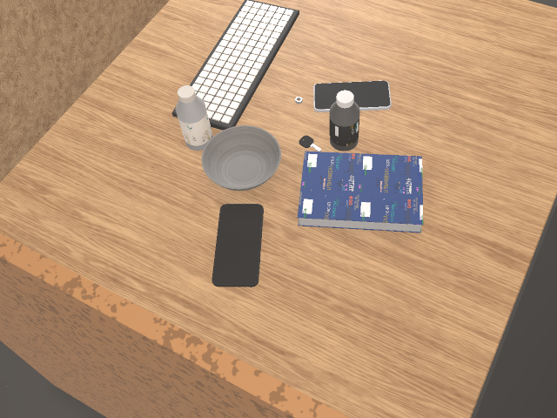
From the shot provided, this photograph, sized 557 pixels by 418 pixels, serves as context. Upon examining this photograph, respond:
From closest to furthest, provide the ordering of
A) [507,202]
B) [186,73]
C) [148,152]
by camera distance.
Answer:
[507,202], [148,152], [186,73]

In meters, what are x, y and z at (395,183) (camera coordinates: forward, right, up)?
(1.093, 0.204, 0.045)

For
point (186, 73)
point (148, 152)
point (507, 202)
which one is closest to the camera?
point (507, 202)

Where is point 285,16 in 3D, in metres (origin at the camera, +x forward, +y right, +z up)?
(1.362, 0.014, 0.416)

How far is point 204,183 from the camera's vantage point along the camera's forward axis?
1156 millimetres

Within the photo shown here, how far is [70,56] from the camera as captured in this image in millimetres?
1286

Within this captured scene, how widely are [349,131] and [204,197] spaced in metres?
0.29

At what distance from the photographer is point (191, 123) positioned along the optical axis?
113.2 centimetres

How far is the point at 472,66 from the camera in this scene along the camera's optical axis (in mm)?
1267

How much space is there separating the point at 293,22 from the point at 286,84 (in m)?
0.18

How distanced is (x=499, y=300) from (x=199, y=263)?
49.1cm

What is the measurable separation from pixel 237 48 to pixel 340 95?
13.06 inches

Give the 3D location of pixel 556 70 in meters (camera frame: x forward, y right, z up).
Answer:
(1.244, 0.551, 0.273)

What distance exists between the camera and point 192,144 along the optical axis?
46.68 inches

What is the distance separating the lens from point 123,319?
545 millimetres

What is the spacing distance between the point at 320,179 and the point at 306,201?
2.04 inches

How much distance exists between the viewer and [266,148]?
3.824 ft

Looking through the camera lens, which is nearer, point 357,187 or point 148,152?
point 357,187

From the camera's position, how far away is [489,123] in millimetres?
1185

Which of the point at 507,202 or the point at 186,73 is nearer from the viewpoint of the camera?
the point at 507,202

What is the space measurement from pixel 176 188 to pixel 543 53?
30.92 inches

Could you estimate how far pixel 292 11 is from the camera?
1.37 m

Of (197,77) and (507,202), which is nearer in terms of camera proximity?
(507,202)
